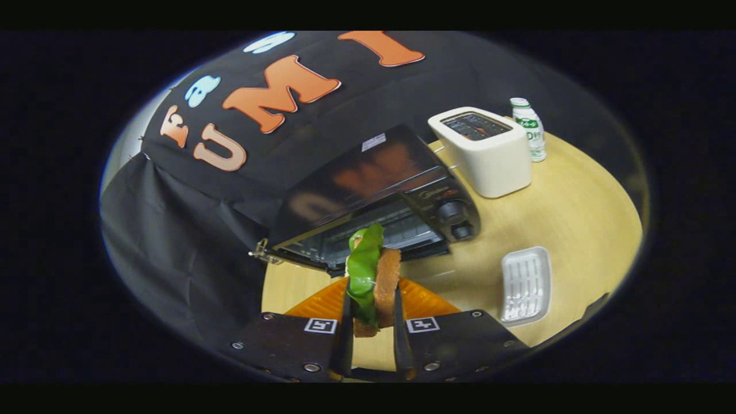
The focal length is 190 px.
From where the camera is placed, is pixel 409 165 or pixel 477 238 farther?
pixel 477 238

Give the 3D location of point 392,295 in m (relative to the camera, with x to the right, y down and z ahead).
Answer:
(0.013, 0.058, 0.107)

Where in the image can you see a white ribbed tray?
[525, 284]

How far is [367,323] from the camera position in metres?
0.106

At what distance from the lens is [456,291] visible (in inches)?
10.57

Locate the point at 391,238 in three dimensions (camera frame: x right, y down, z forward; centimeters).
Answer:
(4.0, 5.8, 38.6)

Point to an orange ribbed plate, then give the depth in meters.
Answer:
(428, 302), 0.095 meters

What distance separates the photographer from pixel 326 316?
0.084 m

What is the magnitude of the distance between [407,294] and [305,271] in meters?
0.489

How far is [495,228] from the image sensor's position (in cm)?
27.9

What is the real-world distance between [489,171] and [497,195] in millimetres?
74

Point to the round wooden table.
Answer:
[581,213]

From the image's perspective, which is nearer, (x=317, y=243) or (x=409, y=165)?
(x=409, y=165)

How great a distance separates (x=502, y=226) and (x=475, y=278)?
112 millimetres

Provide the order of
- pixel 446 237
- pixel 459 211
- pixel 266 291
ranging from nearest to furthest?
1. pixel 459 211
2. pixel 446 237
3. pixel 266 291

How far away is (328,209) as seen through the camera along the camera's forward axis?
0.259m

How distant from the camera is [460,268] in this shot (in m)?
0.284

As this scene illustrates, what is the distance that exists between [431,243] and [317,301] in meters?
0.251

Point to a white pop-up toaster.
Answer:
(486, 152)

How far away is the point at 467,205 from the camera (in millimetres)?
198

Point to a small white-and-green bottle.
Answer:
(532, 129)

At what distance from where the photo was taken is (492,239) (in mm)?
274

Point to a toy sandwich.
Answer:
(372, 276)
